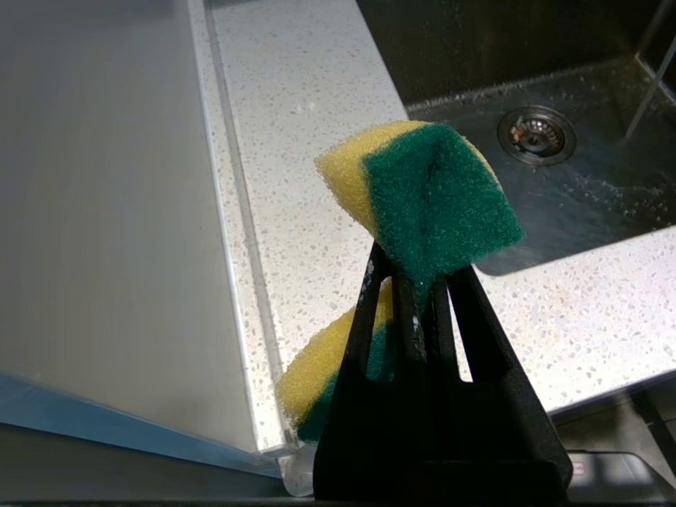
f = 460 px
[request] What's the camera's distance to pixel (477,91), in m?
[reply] 0.711 m.
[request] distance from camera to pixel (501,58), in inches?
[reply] 26.5 in.
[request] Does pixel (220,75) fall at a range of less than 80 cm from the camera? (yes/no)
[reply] Yes.
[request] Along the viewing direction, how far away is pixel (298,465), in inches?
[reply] 11.1 in.
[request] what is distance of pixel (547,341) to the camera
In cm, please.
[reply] 30.0 cm.
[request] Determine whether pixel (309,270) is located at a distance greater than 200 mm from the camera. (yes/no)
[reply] Yes.
